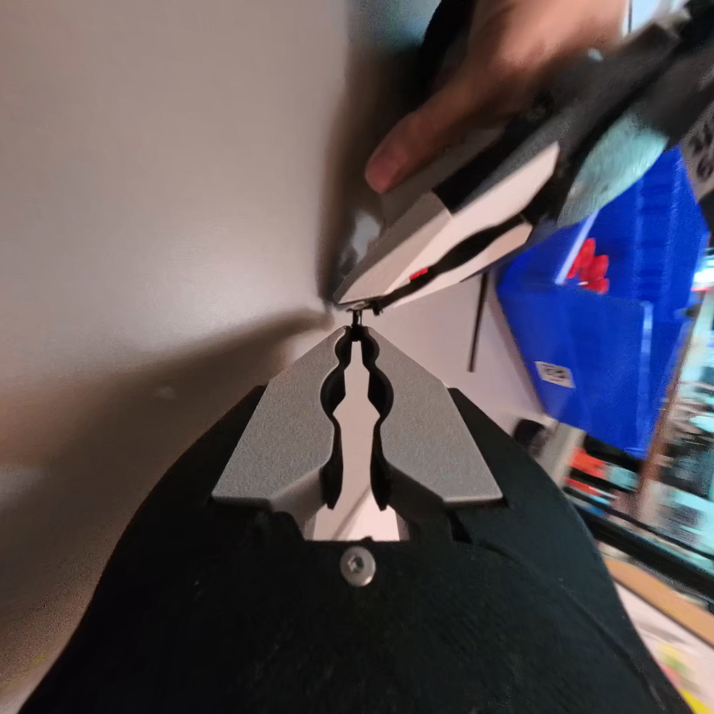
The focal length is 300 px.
1. Length of the straight line joining the black rod at (478, 321) and the blue bin at (618, 348) in inches?
4.0 inches
2. checking depth order, the black rod at (478, 321) or the spot at (369, 311) nearer the camera?
the spot at (369, 311)
3. I'd like the distance from the camera to the blue bin at (618, 348). Use inches.
9.1 inches
4. From the camera, how far is the spot at (77, 474) in inches?
4.2 inches
5. What depth would a depth sensor at the camera report for the spot at (408, 495) in inches?
2.7 inches
6. How much distance separates the camera from the spot at (452, 452) in inches?
2.9 inches
7. Where along the depth axis is the spot at (436, 339), counting from the camera in inches?
9.0 inches
8. Distance from the spot at (452, 452) to the spot at (408, 495) in inches?
0.6 inches
